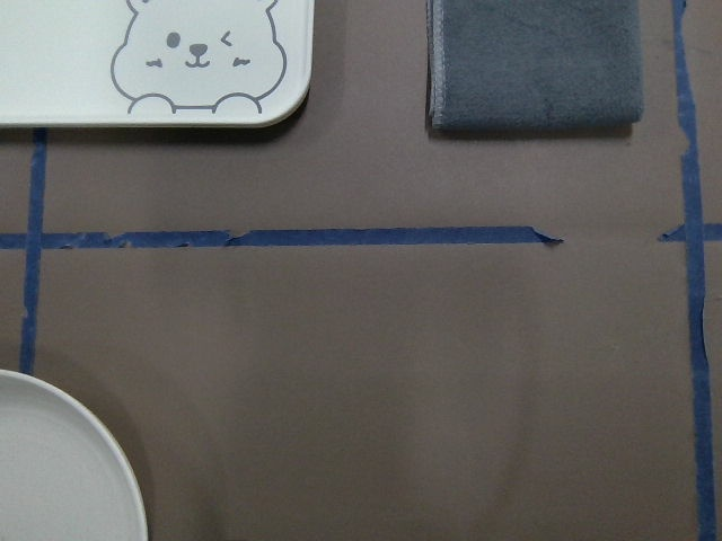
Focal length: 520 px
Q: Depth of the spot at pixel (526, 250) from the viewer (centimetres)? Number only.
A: 30.3
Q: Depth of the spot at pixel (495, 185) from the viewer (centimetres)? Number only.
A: 30.8
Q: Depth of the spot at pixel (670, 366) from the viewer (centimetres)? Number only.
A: 29.1
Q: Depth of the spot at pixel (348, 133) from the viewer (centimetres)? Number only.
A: 31.8
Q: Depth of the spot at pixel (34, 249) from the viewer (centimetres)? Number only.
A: 32.7
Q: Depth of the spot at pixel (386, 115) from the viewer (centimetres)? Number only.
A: 31.7
